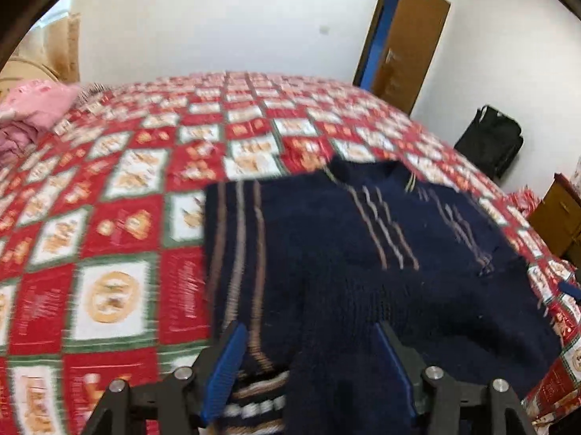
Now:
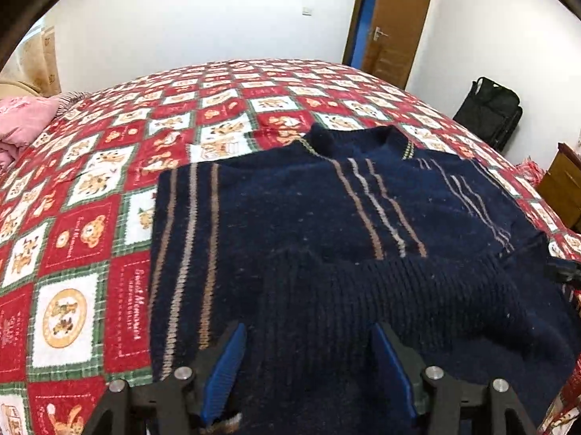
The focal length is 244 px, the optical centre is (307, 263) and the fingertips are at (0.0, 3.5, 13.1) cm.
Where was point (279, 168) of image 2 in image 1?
[308, 191]
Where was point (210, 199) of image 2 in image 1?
[255, 211]
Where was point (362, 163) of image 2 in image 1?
[373, 192]
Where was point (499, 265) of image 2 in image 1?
[478, 281]
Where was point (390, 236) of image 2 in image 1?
[392, 252]
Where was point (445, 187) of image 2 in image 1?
[438, 215]
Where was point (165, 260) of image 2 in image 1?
[220, 257]
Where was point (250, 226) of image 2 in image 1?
[288, 236]
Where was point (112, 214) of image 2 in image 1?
[156, 211]
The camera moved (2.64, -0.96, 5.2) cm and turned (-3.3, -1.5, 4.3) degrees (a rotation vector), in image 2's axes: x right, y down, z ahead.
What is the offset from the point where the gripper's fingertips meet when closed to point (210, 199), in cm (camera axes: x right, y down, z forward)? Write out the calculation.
Same point in image 1: (255, 211)
Lens distortion: too large to triangulate
Depth by eye ≈ 16.9 cm
Right of the camera ≈ -7.3 cm
Down from the camera ≈ -4.8 cm
From the fingertips = (right, down, depth) − fingertips = (-7.3, -4.8, 16.9) − (0.0, 3.5, 13.1) = (-7.3, -8.3, 3.8) cm
Between the fingers? no
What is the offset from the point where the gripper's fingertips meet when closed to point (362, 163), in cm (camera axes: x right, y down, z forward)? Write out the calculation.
Same point in image 1: (373, 192)
Lens distortion: small
With the camera's turn undone = (373, 192) rotated by (3.3, 1.5, -4.3) degrees = (375, 171)
Shift in x = 375 − 362 = 13 px
Pixels from centre = 375 − 307 = 68 px
Depth = (focal length × move right − pixels from centre × move ahead) / shift = (244 × 2.64 − 68 × 5.2) / 13 = (644.16 − 353.6) / 13 = 290.56 / 13 = 22.4 cm
Right of the camera ≈ 5.4 cm
Down from the camera ≈ -9.9 cm
From the fingertips = (right, down, depth) − fingertips = (5.4, -9.9, 22.4) − (0.0, 3.5, 13.1) = (5.4, -13.4, 9.3) cm
Between the fingers? no
